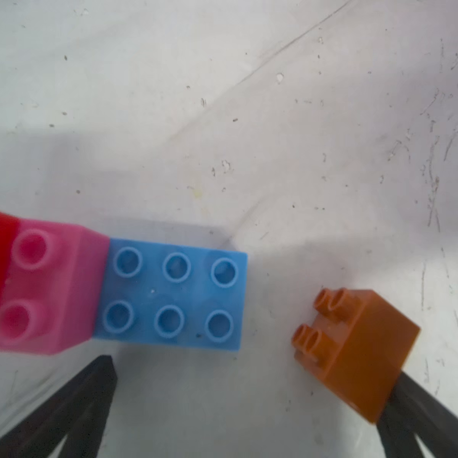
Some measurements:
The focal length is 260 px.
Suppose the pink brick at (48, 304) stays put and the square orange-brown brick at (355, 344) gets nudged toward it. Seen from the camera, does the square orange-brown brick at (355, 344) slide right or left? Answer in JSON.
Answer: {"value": "left"}
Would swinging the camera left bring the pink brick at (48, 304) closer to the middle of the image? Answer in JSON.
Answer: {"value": "yes"}
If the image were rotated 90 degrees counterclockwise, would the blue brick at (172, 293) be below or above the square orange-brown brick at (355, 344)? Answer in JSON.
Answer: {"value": "below"}
